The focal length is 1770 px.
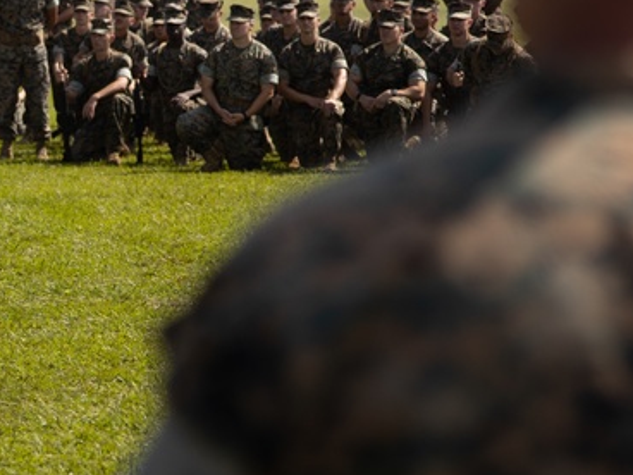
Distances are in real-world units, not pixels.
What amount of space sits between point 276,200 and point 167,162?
4.31m

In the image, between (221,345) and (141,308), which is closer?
(221,345)

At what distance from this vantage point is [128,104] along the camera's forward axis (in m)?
20.4

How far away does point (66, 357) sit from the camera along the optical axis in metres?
9.76

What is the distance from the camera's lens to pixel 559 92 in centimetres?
172

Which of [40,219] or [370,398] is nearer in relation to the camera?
[370,398]

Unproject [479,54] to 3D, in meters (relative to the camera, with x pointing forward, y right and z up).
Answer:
(18.10, 1.63, 1.85)

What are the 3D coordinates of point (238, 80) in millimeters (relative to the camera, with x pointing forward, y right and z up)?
(19222, -847, 1707)

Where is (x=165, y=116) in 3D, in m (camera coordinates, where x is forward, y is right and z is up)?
(20.58, -1.75, 1.41)

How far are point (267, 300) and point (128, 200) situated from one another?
14.8 m

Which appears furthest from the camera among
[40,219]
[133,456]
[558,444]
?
[40,219]

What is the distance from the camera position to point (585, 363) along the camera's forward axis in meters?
1.59

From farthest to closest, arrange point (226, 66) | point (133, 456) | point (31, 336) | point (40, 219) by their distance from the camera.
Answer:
1. point (226, 66)
2. point (40, 219)
3. point (31, 336)
4. point (133, 456)

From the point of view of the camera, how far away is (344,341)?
160 centimetres

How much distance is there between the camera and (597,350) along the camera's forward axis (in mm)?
1595

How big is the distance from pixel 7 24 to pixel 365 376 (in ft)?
63.2

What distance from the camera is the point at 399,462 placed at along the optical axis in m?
1.60

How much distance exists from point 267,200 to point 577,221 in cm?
1469

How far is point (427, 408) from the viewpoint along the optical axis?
1589 millimetres

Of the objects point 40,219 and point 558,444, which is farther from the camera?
point 40,219

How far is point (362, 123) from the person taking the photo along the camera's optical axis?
63.3 ft

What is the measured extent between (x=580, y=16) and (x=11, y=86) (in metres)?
19.1

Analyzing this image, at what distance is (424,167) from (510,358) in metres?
0.22
